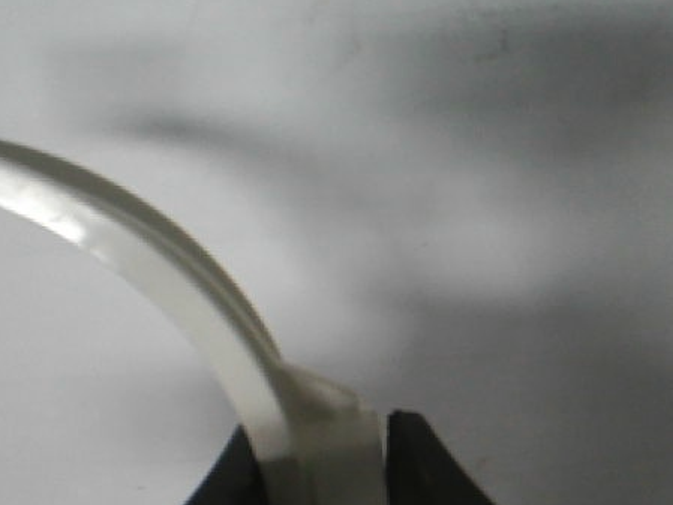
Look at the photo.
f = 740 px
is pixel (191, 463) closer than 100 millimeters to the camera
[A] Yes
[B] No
[B]
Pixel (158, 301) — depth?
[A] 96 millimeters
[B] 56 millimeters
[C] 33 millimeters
[A]
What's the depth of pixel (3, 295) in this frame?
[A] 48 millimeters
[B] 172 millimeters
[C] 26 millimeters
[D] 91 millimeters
[B]
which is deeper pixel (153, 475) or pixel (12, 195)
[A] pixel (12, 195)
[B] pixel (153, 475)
[B]
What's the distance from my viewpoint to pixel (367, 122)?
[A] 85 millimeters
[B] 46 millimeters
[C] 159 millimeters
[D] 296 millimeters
[C]
